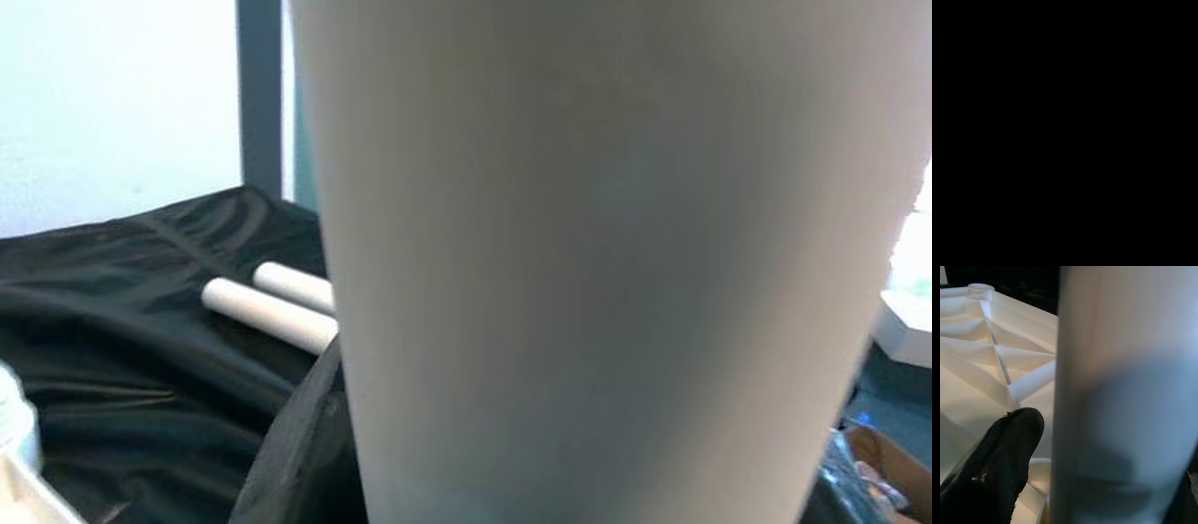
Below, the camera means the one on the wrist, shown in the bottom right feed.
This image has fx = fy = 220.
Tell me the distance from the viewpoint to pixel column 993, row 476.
Close to 6 cm.
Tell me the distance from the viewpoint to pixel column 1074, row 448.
Close to 7 cm.
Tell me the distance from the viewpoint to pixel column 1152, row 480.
Close to 6 cm.
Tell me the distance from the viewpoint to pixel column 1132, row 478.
Close to 6 cm.
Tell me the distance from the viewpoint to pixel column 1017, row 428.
Close to 8 cm.
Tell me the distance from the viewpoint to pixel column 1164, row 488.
Close to 7 cm.
